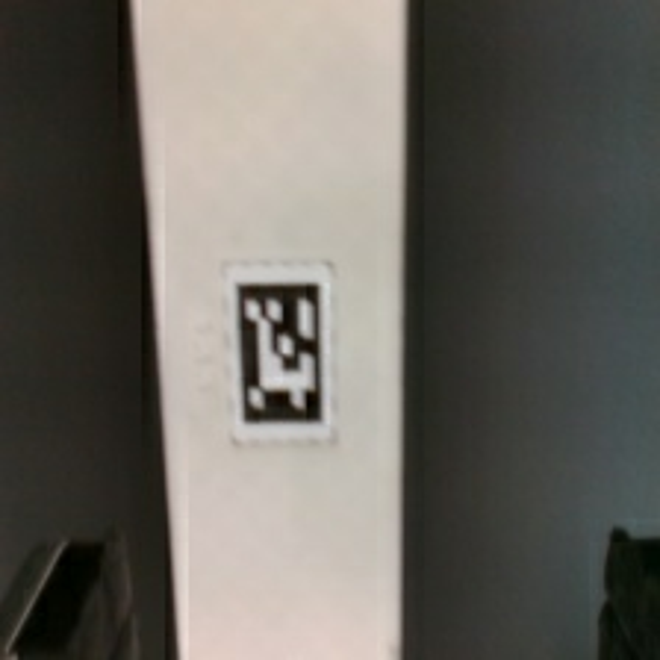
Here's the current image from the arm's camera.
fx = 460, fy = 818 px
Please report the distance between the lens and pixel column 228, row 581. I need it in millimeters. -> ~119 millimeters.
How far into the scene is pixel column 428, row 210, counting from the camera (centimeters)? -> ~14.0 centimeters.
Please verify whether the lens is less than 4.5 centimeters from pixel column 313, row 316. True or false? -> False.
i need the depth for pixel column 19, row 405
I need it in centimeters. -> ~14.8 centimeters.
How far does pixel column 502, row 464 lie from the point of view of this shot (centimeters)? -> ~15.1 centimeters.
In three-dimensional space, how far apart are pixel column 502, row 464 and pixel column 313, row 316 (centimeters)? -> ~7.7 centimeters.
